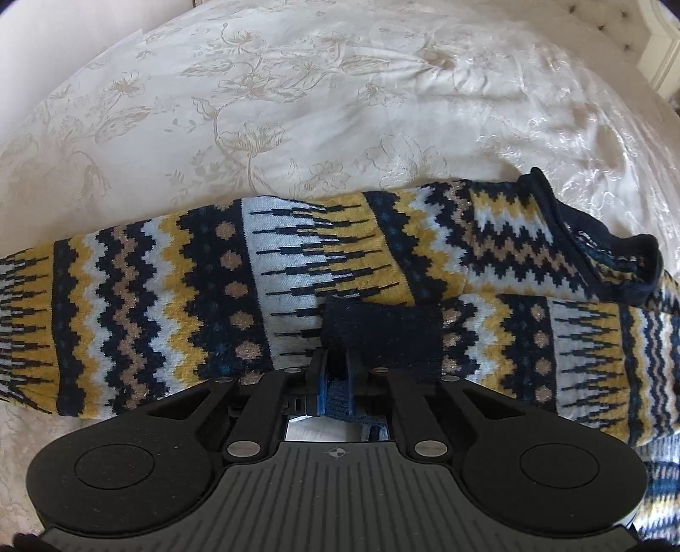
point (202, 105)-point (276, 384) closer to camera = Point (276, 384)
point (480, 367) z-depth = 157 mm
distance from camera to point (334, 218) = 196 mm
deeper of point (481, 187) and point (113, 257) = Point (481, 187)
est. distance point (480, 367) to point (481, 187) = 138 mm
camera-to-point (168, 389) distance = 144 mm
